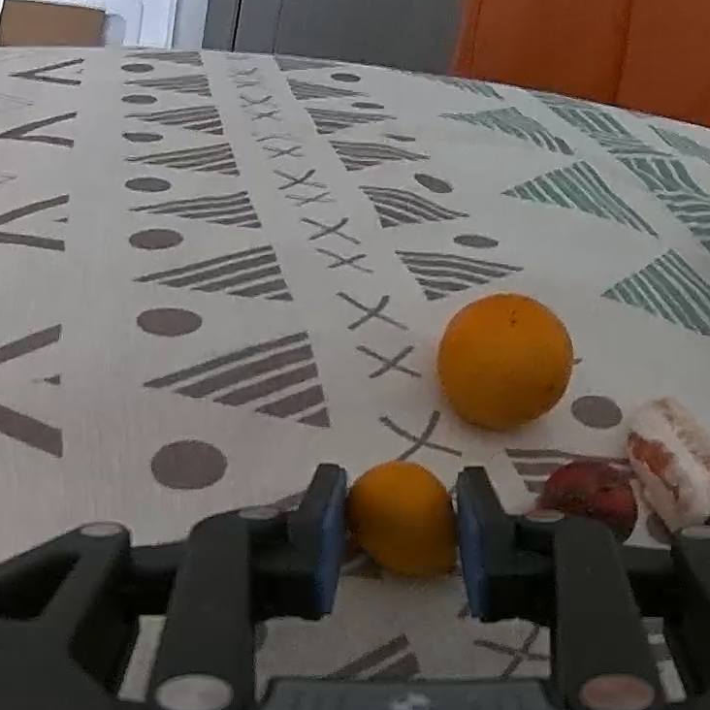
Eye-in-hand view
If some code reports x(the dark red fruit seen at (596, 490)) < x(the small orange seen at (402, 521)) for this photo, which way across the image, right or left, does its x-axis run?
Answer:
left
Which vertical rule-of-thirds line is the dark red fruit seen at (596, 490) nearer to: left or right?
Answer:
right
Measuring x from the photo's centre, increasing to the right, is the larger orange seen at (503, 359)'s horizontal error positive or negative?
Answer:
positive
